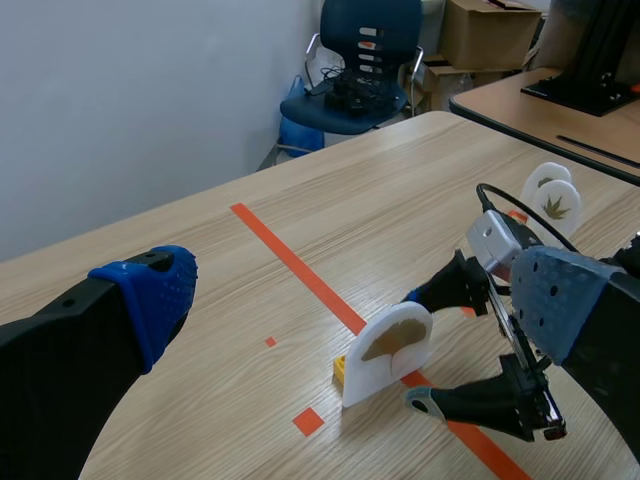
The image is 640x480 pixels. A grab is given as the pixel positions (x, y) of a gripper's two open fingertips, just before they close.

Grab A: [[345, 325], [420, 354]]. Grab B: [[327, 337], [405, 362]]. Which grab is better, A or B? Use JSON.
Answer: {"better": "A", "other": "slips"}

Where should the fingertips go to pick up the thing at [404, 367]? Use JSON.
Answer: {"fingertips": [[341, 332], [439, 335]]}

